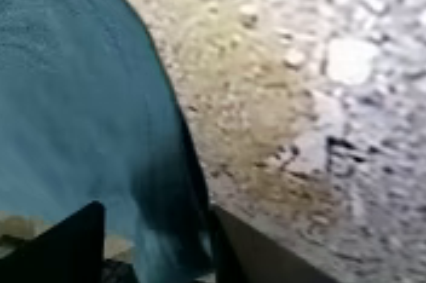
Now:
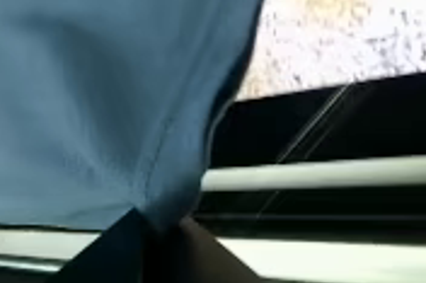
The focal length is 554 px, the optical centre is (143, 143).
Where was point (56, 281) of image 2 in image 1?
on the gripper
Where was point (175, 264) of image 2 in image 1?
on the gripper
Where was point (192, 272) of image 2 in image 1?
on the gripper
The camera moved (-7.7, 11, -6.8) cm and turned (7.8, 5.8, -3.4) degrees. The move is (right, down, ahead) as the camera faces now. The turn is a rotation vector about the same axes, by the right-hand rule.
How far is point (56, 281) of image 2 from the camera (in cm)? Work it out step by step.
Same point in image 1: it moves with the camera, so can't triangulate
Depth by eye ≈ 11.2 cm
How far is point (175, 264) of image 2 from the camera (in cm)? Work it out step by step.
Same point in image 1: it moves with the camera, so can't triangulate
Depth by eye ≈ 12.7 cm
